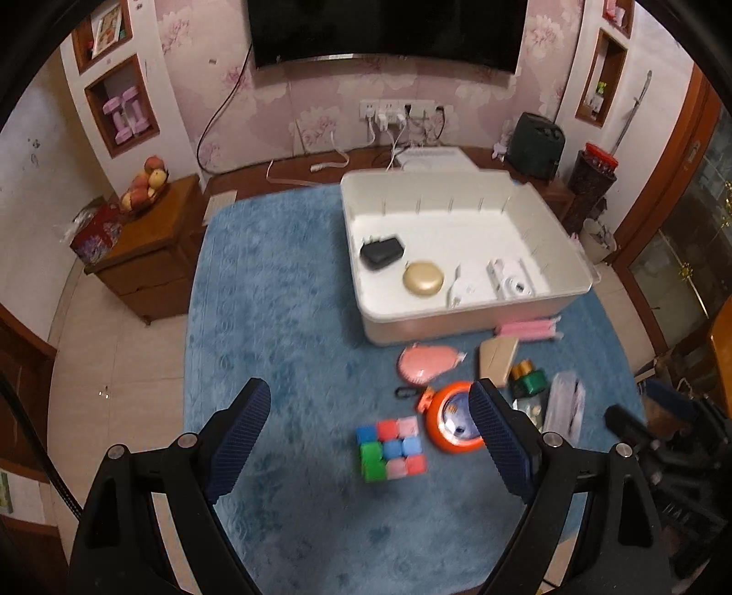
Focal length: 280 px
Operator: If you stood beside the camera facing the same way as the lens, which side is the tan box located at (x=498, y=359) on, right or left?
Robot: Right
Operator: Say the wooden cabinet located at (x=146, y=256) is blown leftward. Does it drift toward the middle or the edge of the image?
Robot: The edge
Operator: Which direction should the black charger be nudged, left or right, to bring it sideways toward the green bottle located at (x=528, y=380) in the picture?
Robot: Right
